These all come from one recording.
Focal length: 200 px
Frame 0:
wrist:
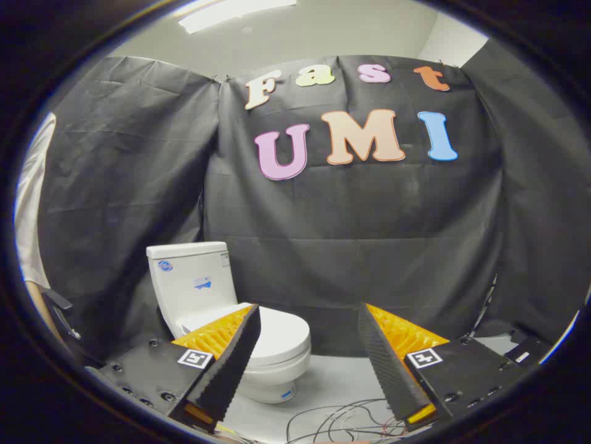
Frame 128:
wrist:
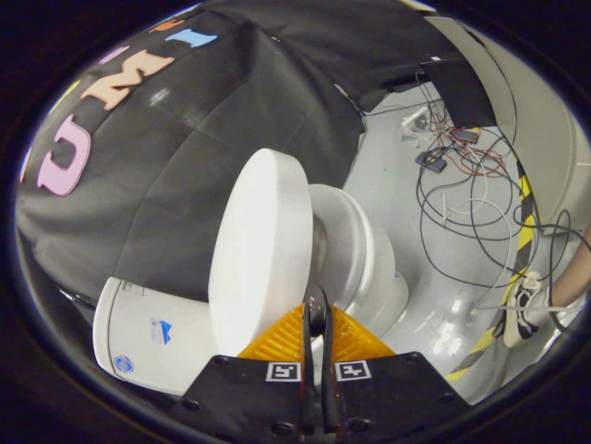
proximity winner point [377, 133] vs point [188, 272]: point [188, 272]
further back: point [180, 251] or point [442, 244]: point [180, 251]
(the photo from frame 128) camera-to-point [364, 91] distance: 911 millimetres
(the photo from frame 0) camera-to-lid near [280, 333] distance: 490 millimetres
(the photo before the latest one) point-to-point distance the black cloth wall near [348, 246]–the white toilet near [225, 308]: 630 millimetres
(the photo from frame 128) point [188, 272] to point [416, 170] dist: 904 millimetres
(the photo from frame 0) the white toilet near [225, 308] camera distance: 781 millimetres
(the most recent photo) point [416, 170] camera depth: 593 millimetres
